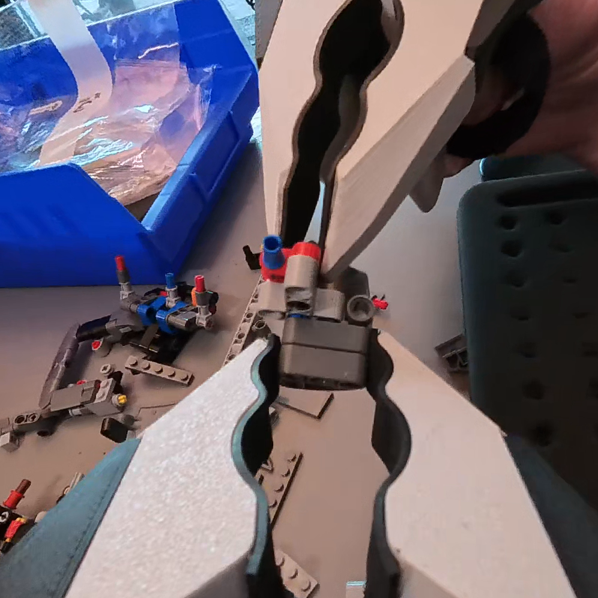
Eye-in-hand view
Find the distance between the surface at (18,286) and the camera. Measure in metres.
0.420 m
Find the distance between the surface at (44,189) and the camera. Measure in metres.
0.306 m
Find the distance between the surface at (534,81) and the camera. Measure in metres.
0.159 m
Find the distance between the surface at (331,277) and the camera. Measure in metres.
0.134 m
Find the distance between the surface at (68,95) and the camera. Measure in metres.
0.493 m
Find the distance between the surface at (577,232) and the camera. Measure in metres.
0.249 m
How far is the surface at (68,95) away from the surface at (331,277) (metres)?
0.451 m
